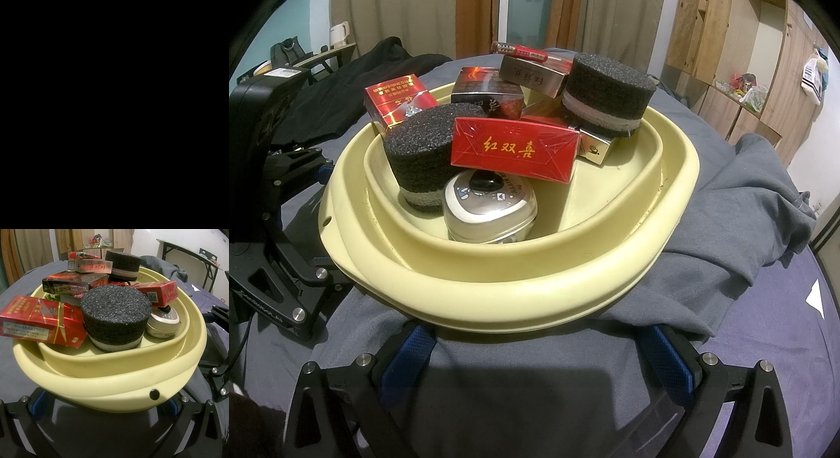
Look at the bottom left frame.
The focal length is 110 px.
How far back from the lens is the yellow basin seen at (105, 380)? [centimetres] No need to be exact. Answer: 6 centimetres.
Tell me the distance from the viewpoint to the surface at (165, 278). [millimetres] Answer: 181 millimetres.
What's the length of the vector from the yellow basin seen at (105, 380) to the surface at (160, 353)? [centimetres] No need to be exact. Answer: 5 centimetres.
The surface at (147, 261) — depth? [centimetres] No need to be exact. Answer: 28 centimetres.
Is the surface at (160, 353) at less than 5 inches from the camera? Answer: Yes.
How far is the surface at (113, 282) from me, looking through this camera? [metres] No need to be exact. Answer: 0.18 metres.
